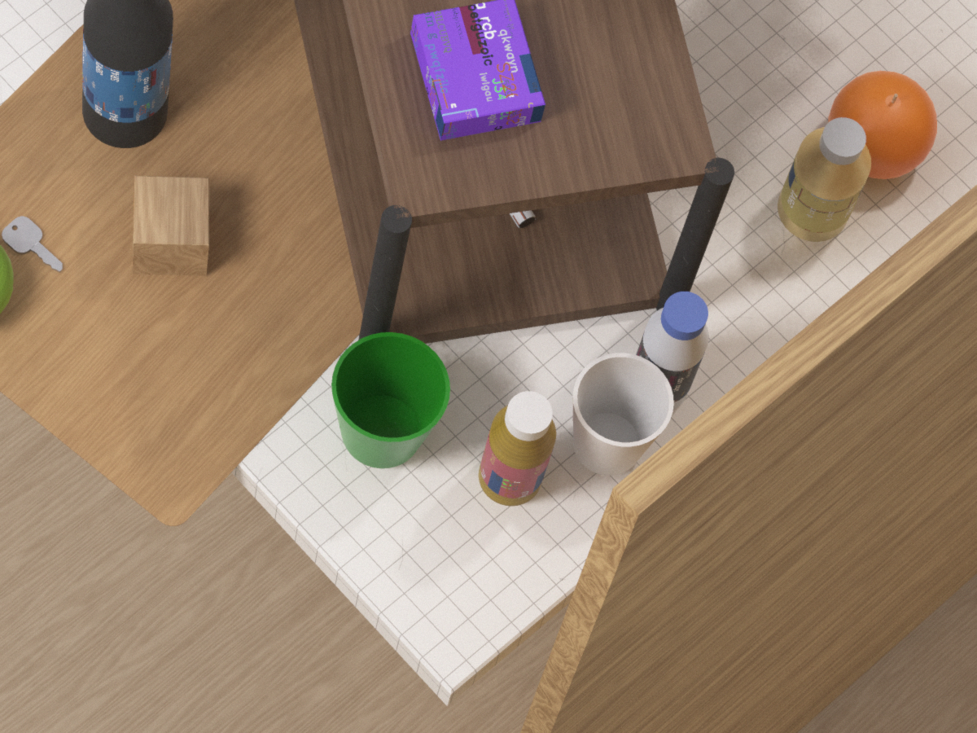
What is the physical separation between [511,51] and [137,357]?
13.96 inches

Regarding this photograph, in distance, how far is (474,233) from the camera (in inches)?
100.90

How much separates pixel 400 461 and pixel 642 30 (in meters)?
0.337

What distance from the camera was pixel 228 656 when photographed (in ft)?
10.902

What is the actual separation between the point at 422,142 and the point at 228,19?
316 mm

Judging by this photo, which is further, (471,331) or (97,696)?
(97,696)

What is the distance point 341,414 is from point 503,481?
4.78 inches

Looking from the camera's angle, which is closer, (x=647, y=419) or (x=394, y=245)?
(x=394, y=245)

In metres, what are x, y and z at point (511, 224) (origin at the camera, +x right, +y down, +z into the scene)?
(0.016, -0.099, 2.569)

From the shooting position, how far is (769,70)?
2.660m

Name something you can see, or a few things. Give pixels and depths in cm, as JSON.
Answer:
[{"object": "bottle", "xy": [677, 341], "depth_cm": 245.1}, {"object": "key", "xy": [28, 241], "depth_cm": 253.9}]

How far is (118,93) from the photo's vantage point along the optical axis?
2.503m

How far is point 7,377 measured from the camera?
2.501 m

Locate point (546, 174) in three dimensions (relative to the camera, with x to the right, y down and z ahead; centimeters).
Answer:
(3.7, -12.3, 236.7)

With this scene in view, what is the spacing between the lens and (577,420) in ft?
8.061

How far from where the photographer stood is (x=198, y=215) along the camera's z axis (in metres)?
2.508

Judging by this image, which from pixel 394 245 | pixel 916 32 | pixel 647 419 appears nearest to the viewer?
pixel 394 245

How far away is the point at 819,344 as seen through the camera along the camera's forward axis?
6.568ft
